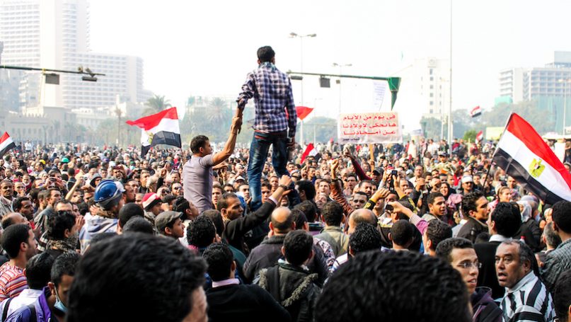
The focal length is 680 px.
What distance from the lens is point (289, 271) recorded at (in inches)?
185

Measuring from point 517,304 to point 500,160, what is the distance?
4349mm

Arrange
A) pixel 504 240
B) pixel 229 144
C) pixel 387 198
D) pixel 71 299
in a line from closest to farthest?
pixel 71 299, pixel 504 240, pixel 229 144, pixel 387 198

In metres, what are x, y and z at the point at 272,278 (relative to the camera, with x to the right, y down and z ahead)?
(-0.09, 0.81, 4.68)

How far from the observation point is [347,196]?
38.2 ft

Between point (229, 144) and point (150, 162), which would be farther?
point (150, 162)

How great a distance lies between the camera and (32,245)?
544 centimetres

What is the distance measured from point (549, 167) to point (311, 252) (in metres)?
4.51

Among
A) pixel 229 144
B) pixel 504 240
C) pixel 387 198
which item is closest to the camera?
pixel 504 240

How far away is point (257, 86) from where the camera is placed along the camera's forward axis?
8086mm

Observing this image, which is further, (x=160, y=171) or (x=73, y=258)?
(x=160, y=171)

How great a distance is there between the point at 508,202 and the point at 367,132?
36.6 feet

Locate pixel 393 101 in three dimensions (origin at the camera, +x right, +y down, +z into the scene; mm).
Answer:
(3568, -1972, 22500)

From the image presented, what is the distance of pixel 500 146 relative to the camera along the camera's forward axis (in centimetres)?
859

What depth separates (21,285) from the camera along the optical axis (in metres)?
5.14

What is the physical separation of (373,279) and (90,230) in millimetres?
4657

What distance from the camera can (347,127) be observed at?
56.3 ft

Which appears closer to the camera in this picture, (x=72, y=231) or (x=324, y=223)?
(x=72, y=231)

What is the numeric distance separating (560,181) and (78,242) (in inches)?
215

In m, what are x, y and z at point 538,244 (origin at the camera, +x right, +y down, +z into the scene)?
(2.88, 0.95, 7.73)

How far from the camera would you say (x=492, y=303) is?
4027 millimetres

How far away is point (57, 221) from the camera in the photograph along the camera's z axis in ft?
18.0

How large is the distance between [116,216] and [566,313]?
4.03 m
